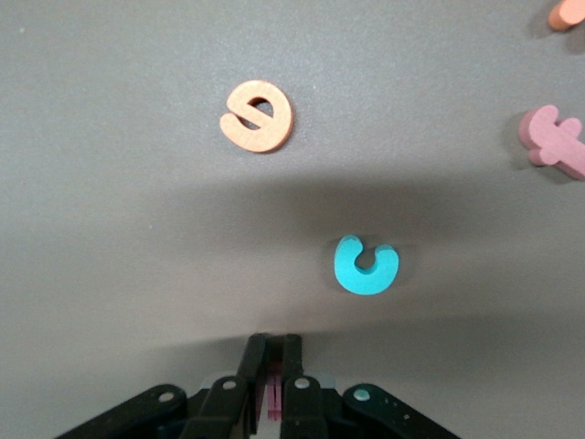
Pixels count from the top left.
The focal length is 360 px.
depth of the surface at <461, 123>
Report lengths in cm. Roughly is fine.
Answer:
13 centimetres
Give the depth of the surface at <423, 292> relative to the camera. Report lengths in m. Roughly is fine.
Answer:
0.15 metres
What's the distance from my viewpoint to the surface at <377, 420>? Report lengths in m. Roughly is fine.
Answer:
0.10 metres
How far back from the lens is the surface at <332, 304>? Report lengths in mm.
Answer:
150 millimetres
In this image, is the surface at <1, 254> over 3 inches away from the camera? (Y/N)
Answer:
Y
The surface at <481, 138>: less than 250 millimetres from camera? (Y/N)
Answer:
Y
